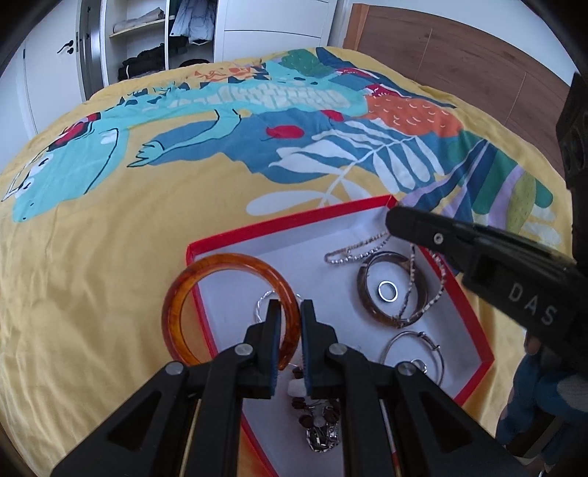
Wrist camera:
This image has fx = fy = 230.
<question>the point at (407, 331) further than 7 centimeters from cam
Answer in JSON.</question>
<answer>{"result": true}</answer>
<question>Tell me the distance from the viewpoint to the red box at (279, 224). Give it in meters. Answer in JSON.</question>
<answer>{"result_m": 0.180}</answer>
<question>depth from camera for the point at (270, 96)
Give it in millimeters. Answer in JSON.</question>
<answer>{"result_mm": 433}</answer>
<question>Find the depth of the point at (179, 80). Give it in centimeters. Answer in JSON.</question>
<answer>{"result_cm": 52.9}</answer>
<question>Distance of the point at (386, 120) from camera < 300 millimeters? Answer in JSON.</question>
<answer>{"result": false}</answer>
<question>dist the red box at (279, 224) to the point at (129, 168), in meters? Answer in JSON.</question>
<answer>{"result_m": 0.249}</answer>
